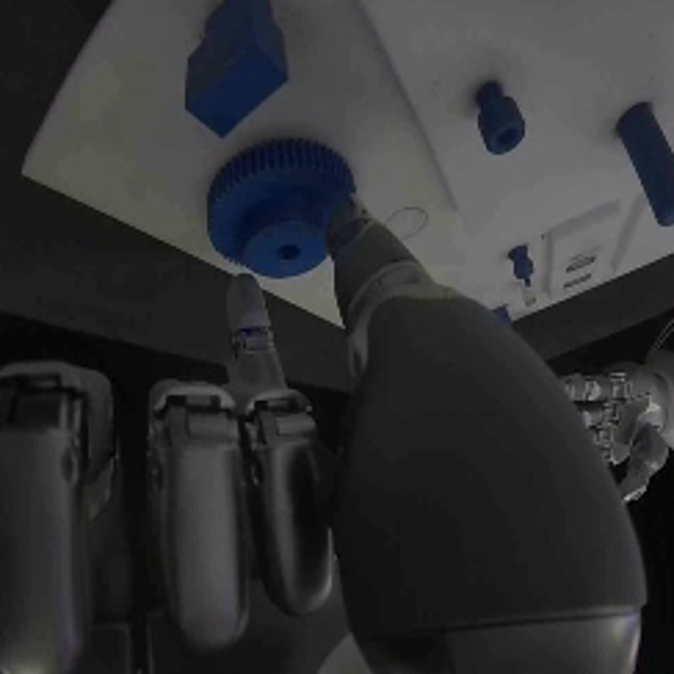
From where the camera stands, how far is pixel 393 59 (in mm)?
89

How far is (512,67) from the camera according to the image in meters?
0.09

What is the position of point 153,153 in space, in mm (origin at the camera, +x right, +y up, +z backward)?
(-64, 51, -114)

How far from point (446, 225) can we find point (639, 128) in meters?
0.10

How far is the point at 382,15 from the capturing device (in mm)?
77

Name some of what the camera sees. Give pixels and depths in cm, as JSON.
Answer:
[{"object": "short rod", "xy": [653, 164], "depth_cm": 10.3}, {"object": "blue block", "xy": [233, 59], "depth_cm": 6.8}, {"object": "small peg", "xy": [498, 111], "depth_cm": 9.5}, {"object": "blue knurled wheel", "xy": [280, 200], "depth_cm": 12.6}]

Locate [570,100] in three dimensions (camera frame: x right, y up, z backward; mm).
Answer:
(82, 67, -105)

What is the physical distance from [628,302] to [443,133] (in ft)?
1.61

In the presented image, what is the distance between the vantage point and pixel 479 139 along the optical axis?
0.12 m

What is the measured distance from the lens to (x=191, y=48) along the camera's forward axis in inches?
3.42

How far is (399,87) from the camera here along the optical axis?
0.354 ft

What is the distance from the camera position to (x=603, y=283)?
0.33 meters

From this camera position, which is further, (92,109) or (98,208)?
(98,208)

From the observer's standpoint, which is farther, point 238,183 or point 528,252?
point 528,252

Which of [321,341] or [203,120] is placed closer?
[203,120]

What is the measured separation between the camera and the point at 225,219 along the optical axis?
0.428 ft

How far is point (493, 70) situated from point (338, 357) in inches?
11.27

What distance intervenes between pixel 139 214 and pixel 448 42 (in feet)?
0.41
